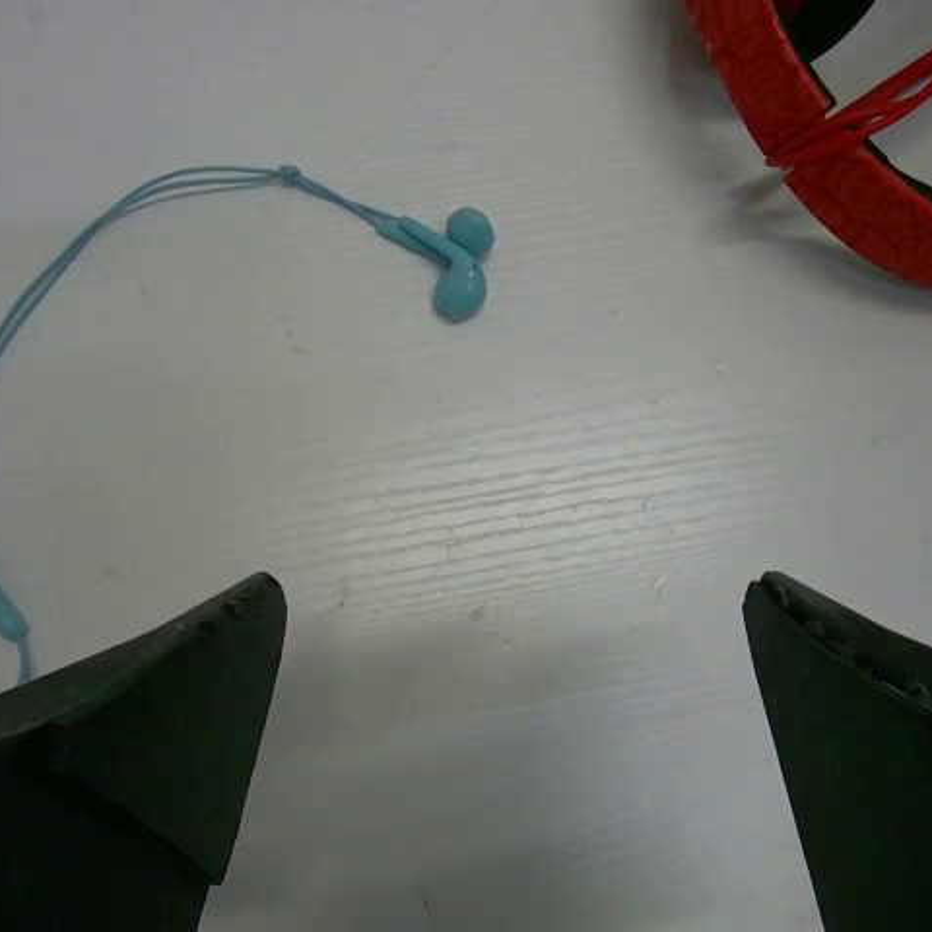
Relative to my gripper, is the headphones located at (461, 292) on the left or the right?
Pretty sure it's left.
I need the approach-axis distance from the fingertips to the headphones located at (461, 292). In centimetres, please.
Close to 10.7 cm.
